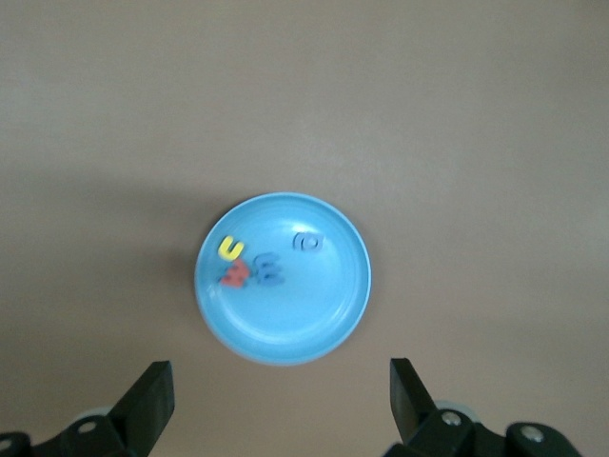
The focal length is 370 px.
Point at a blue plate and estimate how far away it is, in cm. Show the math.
Location: (282, 286)
Opposite edges: (195, 278), (370, 278)
Size in the image = 370 - 195 = 175 px
Real size ~ 19.7 cm
Depth = focal length * real size / size in the image = 370 * 19.7 / 175 = 41.7 cm
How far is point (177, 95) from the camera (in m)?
0.407
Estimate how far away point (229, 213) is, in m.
0.401
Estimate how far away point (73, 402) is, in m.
0.441
